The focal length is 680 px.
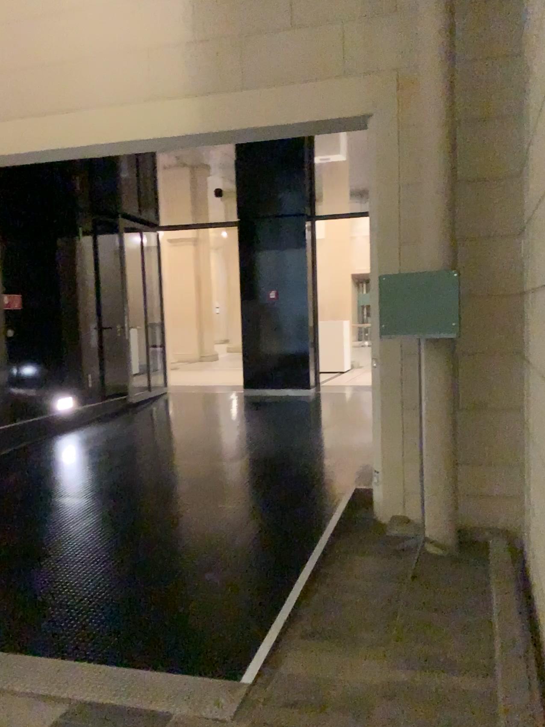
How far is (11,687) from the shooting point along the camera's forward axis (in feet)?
9.52

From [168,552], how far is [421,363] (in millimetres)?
1985

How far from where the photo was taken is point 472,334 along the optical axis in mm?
4859

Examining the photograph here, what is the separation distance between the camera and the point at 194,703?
2.77 metres

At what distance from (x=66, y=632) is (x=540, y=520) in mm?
2279

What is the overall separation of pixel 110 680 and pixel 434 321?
8.60 ft

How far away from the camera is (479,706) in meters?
2.64

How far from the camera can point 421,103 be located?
14.0 feet

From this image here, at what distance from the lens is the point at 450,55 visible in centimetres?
421

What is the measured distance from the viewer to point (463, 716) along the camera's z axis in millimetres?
2597

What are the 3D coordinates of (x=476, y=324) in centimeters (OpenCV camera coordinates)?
(143, -27, 478)

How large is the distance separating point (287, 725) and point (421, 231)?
2.91 meters

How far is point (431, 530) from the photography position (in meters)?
4.46

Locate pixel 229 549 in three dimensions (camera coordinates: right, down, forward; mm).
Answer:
(-269, 1162, 4264)

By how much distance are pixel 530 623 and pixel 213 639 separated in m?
1.49

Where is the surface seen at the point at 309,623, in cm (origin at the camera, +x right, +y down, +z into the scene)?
(19, 132, 346)

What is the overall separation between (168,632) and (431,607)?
1.37 meters

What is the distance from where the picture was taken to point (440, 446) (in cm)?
439
